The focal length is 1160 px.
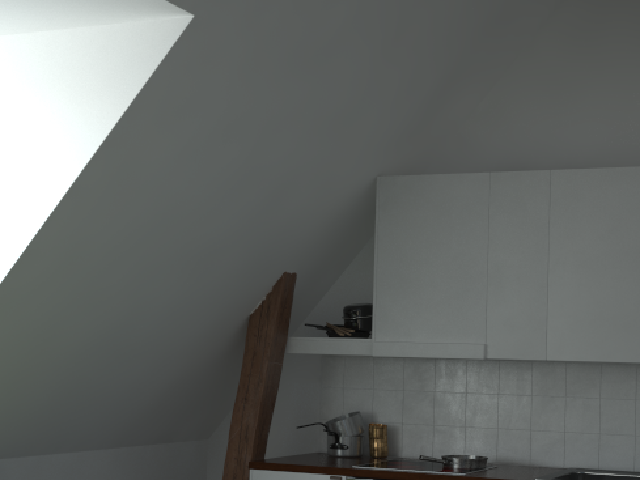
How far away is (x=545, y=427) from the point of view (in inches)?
229

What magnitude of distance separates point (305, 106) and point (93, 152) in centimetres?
110

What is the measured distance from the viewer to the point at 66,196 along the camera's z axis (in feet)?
13.8

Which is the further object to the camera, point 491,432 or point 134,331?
point 491,432

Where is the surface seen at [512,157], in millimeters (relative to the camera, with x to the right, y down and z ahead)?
(1007, -431, 6058)

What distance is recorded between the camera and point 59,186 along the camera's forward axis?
4.21 metres

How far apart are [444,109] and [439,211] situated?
0.56m

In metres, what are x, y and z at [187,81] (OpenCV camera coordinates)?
(-0.47, -0.57, 4.25)

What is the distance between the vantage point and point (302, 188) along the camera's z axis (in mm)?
5424

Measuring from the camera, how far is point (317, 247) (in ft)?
19.6

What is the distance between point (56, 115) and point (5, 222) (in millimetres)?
434

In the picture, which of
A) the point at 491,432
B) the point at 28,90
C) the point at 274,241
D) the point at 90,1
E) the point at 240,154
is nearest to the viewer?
the point at 90,1

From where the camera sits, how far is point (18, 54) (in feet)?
14.3

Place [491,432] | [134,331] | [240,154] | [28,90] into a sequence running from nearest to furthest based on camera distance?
1. [28,90]
2. [240,154]
3. [134,331]
4. [491,432]

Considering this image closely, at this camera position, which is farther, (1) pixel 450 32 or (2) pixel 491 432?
(2) pixel 491 432

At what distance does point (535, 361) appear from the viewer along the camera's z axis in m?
5.88

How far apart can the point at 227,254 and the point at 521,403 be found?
5.71ft

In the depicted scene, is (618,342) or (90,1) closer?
(90,1)

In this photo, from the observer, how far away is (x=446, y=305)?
5.64 metres

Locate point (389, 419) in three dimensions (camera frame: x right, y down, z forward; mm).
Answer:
(374, 966, 6199)

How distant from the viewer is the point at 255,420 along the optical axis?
5865 mm

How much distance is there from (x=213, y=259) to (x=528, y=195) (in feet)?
4.98

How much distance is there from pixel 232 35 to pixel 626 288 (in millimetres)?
2207
